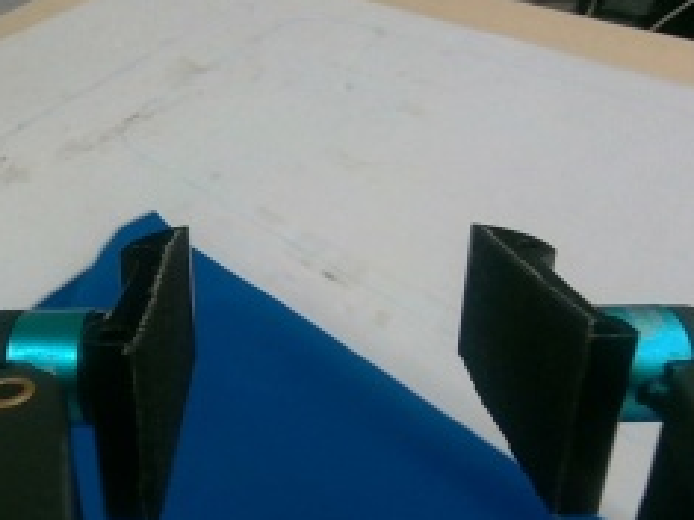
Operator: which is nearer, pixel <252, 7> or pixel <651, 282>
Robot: Pixel <651, 282>.
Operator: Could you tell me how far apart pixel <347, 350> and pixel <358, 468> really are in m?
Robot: 0.046 m.
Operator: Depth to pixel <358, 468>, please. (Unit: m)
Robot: 0.202 m.
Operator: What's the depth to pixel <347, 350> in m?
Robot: 0.233 m.
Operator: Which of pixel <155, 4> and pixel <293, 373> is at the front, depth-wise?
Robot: Pixel <293, 373>.
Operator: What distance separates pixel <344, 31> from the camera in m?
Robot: 0.428 m.
